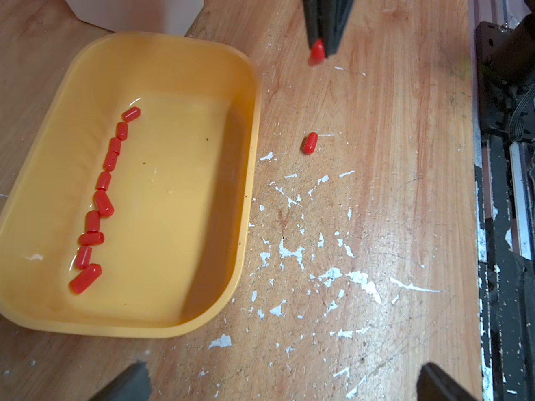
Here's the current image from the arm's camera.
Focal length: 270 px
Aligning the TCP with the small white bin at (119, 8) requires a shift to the left.
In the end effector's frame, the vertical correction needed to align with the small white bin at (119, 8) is 15.0 cm up.
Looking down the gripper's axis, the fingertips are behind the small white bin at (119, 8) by 31.0 cm.
